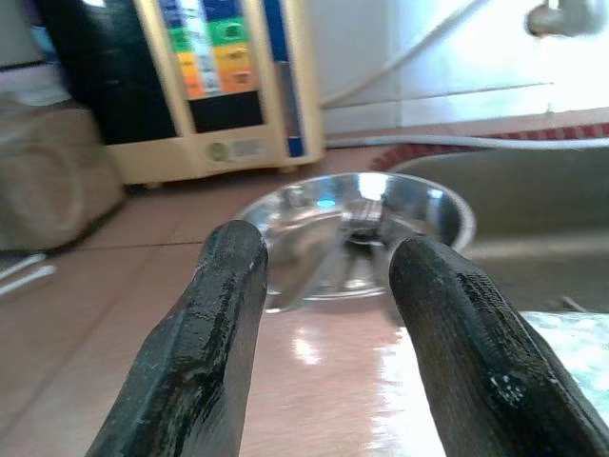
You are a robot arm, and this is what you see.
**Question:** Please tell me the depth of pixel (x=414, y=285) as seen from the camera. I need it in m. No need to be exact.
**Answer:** Around 0.09 m.

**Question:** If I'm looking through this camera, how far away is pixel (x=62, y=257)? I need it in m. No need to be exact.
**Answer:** Around 0.33 m.

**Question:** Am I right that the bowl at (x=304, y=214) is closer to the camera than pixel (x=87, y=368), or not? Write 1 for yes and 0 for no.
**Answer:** 0

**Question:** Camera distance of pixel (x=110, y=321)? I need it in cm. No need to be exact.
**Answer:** Around 25 cm.

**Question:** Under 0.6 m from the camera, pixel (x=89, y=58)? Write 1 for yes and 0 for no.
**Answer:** 1

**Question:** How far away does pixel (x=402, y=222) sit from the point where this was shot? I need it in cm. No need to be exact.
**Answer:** Around 29 cm.

